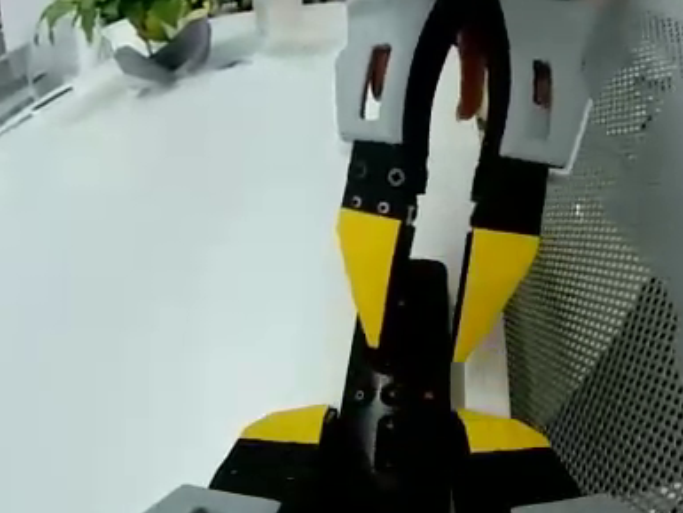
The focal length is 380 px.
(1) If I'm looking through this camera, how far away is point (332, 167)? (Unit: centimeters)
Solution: The depth is 26.7 centimeters.
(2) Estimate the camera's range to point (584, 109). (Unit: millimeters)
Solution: Approximately 91 millimeters.
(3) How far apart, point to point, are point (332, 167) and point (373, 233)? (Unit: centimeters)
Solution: About 15.7 centimeters, straight-line.
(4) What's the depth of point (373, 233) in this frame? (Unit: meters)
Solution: Roughly 0.122 meters from the viewpoint.
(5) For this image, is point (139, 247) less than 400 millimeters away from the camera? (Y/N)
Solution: Y
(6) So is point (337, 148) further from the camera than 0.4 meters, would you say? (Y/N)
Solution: N
